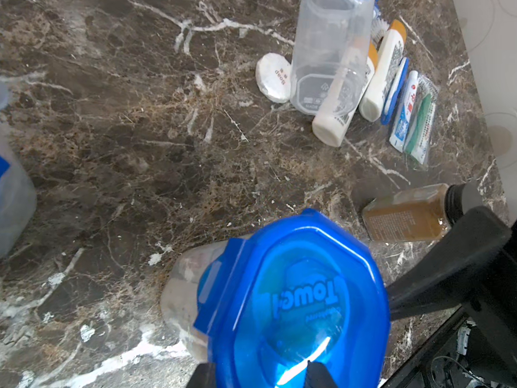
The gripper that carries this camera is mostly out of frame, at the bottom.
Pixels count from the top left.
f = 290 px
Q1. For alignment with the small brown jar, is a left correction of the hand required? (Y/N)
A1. N.

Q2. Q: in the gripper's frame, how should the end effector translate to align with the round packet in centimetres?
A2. Shift it 1.3 centimetres to the right and 7.1 centimetres up.

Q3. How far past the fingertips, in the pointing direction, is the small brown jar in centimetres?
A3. Approximately 20.3 centimetres.

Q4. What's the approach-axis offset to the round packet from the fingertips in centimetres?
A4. 25.3 centimetres ahead.

